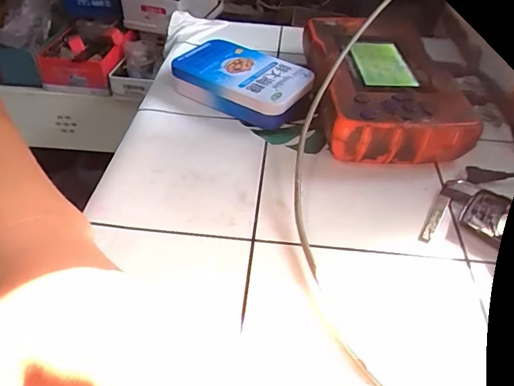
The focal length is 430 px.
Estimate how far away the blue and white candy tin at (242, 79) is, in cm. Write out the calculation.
Endpoints: (172, 59), (304, 106)
Physical span ~ 11.1 cm
Apparent span = sqrt((304 - 172)**2 + (106 - 59)**2) = 140 px
Distance = focal length * physical span / apparent span = 430 * 11.1 / 140 = 34.1 cm
